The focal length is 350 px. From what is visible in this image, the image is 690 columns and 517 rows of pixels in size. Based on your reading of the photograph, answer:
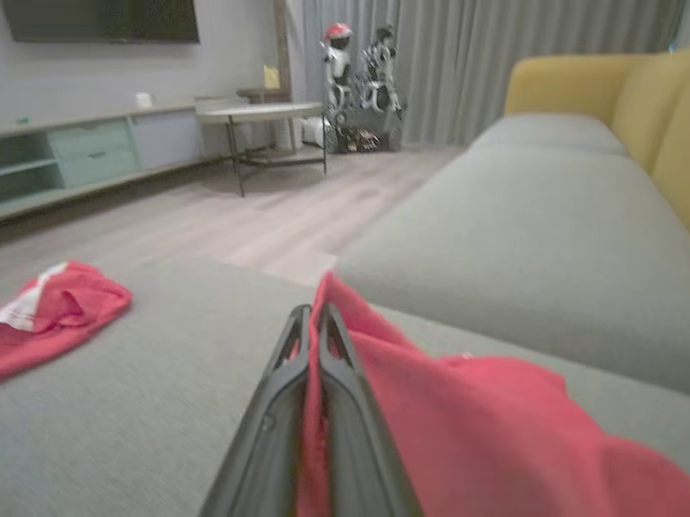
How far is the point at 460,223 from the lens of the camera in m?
0.652

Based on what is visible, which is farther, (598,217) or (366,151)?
(366,151)

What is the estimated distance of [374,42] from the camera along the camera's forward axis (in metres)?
3.213

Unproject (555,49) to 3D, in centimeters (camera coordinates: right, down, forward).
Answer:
(161.3, -160.6, 294.8)

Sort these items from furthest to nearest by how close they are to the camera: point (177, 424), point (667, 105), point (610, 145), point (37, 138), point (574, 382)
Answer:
point (37, 138)
point (610, 145)
point (667, 105)
point (574, 382)
point (177, 424)

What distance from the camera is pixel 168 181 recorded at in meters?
2.547

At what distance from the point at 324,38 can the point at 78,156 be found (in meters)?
2.565

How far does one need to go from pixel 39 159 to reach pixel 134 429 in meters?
2.126

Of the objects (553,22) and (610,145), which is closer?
(610,145)

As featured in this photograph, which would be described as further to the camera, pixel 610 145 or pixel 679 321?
pixel 610 145

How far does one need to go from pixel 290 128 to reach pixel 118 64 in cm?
143.7

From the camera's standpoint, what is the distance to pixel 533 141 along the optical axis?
1517 millimetres

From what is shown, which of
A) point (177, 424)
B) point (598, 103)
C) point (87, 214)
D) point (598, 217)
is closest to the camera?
point (177, 424)

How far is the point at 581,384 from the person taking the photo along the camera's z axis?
29.9cm

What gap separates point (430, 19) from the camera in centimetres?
324.2

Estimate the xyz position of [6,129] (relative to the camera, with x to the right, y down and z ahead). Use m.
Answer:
(-1.548, -0.600, 1.481)

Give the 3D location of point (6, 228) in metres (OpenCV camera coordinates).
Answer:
(-1.839, -0.172, 1.737)

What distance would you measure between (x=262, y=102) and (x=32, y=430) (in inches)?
114.67

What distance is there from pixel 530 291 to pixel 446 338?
18.7 cm

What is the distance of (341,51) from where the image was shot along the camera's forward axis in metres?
3.402

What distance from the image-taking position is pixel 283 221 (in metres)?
1.730

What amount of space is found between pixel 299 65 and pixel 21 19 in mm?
2473

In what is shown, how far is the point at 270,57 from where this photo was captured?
3351mm
